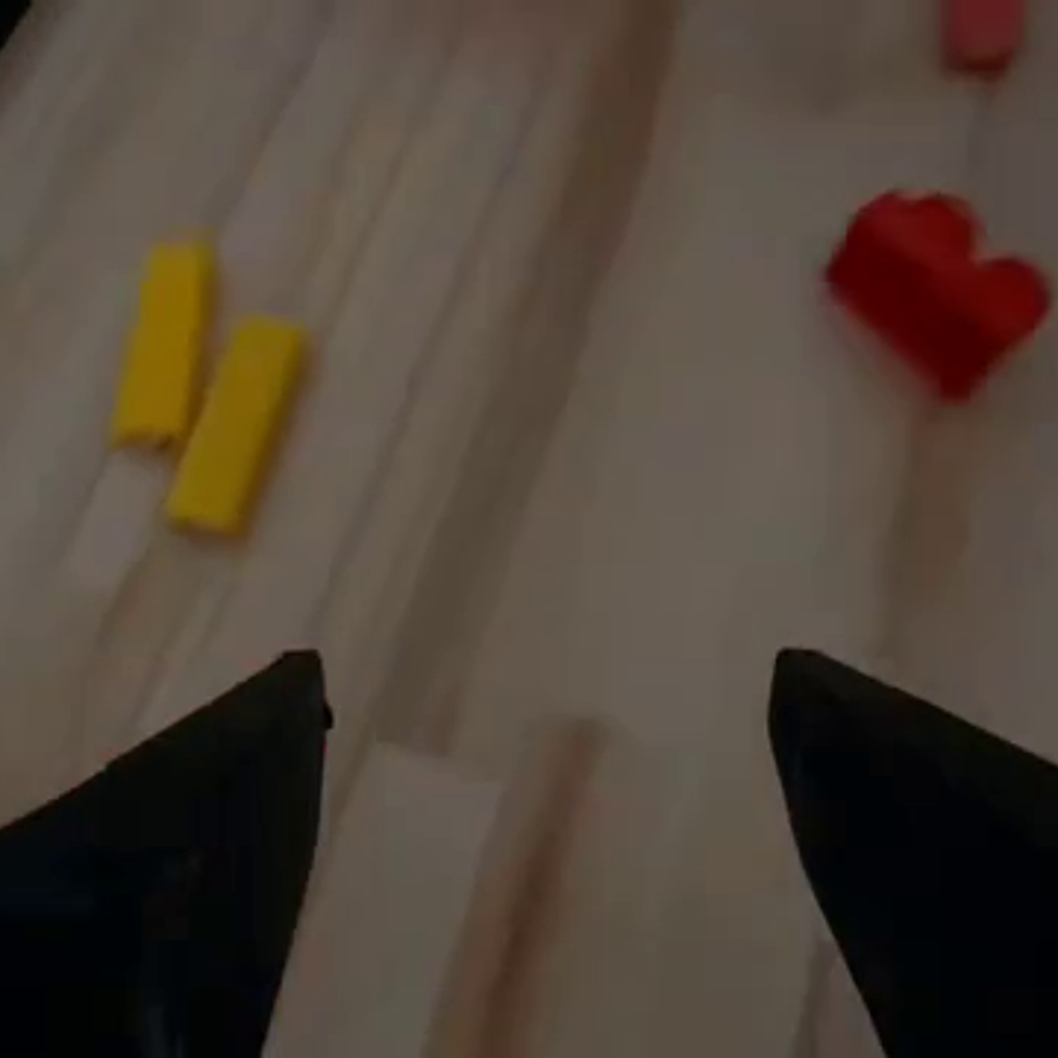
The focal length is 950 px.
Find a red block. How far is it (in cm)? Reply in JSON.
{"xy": [956, 307], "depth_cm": 28.9}
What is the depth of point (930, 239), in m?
0.29
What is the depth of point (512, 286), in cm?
33.7
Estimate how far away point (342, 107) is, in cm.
37.2
